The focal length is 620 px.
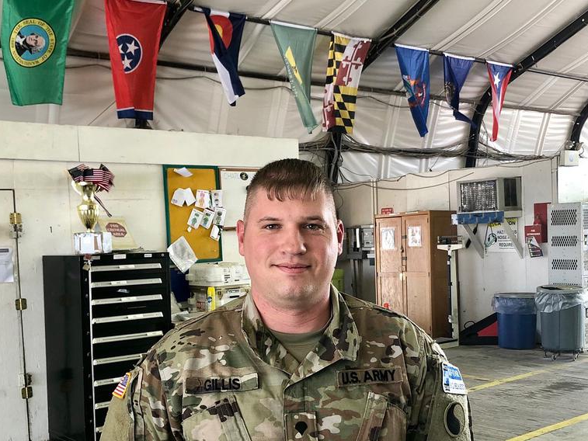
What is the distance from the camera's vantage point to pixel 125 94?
6575 millimetres

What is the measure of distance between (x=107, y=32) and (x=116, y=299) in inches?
142

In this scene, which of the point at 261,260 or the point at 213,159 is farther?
the point at 213,159

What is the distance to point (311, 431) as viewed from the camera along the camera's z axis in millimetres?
1466

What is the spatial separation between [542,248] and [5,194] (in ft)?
20.9

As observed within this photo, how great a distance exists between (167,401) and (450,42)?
9.00m

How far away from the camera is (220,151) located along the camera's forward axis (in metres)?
5.81

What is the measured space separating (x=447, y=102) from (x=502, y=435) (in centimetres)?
623

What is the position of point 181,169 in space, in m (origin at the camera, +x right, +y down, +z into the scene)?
(-1.01, -0.46, 5.55)

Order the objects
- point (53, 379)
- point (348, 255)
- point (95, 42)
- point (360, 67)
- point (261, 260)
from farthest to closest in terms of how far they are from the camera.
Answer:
point (348, 255) > point (360, 67) > point (95, 42) > point (53, 379) > point (261, 260)

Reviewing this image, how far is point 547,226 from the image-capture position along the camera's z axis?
26.0ft

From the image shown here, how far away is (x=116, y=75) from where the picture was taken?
257 inches

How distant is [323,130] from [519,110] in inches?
173

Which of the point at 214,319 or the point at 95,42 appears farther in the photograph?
the point at 95,42

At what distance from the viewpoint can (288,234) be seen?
58.6 inches

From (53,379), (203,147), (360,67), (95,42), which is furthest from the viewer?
(360,67)

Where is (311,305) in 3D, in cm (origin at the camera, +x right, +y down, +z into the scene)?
(4, 21, 151)

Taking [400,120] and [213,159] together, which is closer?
[213,159]

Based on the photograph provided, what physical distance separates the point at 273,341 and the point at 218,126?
7514 mm

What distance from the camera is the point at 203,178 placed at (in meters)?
5.70

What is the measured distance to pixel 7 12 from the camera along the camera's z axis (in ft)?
18.7

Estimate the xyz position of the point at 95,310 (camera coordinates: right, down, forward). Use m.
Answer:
(-1.43, 0.65, 4.46)

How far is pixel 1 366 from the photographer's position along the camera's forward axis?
4732 millimetres
